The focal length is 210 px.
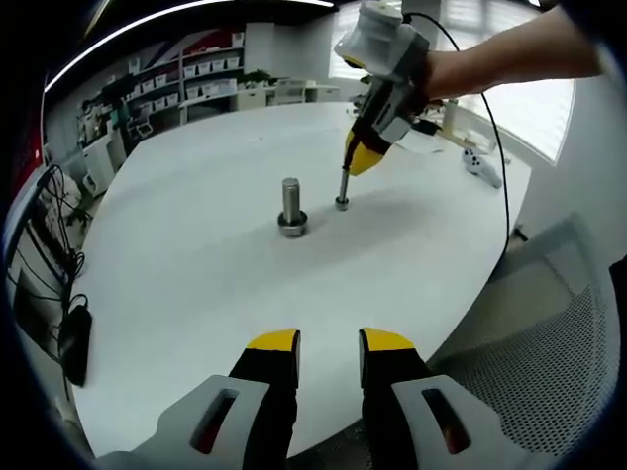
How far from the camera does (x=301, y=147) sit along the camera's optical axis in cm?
47.2

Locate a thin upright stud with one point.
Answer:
[342, 188]

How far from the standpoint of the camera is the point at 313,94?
2556 millimetres

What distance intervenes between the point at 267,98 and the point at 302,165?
2.779m

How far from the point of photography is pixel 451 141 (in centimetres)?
74.5

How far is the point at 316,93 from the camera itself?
2526mm

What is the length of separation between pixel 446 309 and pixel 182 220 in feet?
1.204

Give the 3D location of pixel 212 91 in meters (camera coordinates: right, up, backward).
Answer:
(-1.502, 2.074, -2.259)

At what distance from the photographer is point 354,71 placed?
284.7cm

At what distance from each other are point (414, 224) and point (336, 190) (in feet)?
0.443

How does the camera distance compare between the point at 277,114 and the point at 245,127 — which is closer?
the point at 245,127

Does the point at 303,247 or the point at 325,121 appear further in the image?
the point at 325,121

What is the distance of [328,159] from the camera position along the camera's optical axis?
426 millimetres

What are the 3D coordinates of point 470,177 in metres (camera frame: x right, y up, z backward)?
(0.433, 0.164, -0.450)

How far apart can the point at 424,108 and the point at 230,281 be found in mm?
267

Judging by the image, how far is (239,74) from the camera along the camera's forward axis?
3408 mm

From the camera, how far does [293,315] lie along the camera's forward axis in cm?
18.3

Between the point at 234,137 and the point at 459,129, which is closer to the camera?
the point at 234,137
